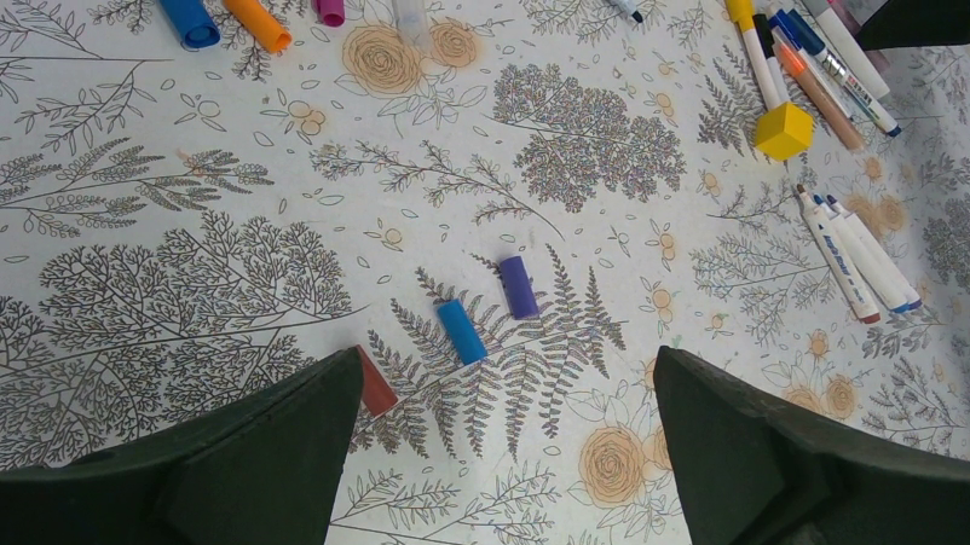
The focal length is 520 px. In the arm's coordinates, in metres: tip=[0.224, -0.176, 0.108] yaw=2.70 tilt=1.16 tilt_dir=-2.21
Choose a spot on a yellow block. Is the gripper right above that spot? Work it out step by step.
Yellow block: pixel (784, 129)
Where the gripper would land: (420, 384)
Error right in the image ~ 0.228 m
Error up in the image ~ 0.173 m
Image right, in the arm's axes = (cos(yaw), sin(yaw)) = (cos(2.70), sin(2.70)) = (-0.904, 0.427)
Image up, in the arm's axes = (-sin(yaw), cos(yaw)) = (-0.427, -0.904)
Move = error right * image right + error up * image up = 0.228 * (-0.904, 0.427) + 0.173 * (-0.427, -0.904) = (-0.280, -0.059) m
Target = tip + move = (0.224, -0.176) + (-0.280, -0.059) = (-0.056, -0.235) m
Length of the move = sqrt((-0.280)**2 + (-0.059)**2) = 0.286 m
Lined up (within 0.02 m)? 0.286 >= 0.02, so no
